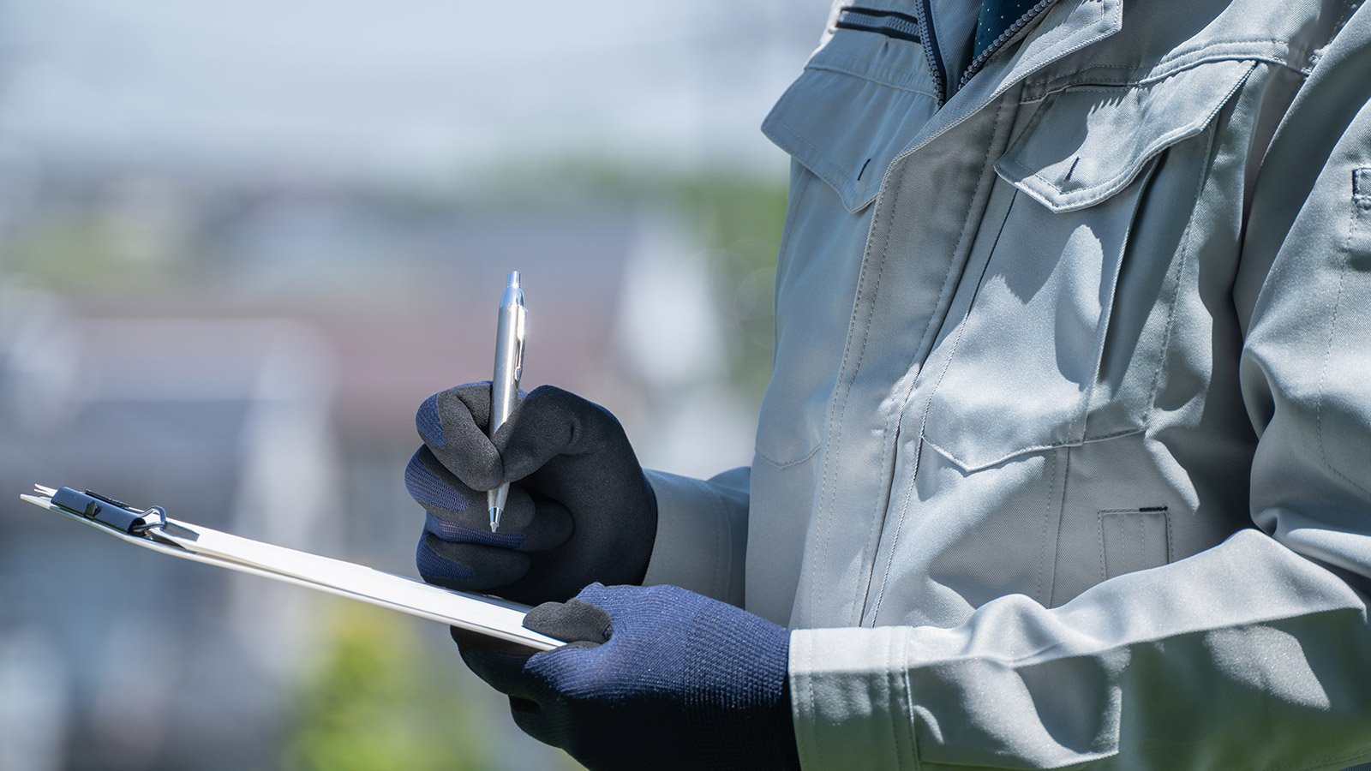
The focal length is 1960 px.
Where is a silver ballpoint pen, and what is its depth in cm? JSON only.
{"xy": [505, 378], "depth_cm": 101.6}
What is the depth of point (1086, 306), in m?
0.888
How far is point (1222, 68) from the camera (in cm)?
86.2
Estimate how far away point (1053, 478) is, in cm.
88.3
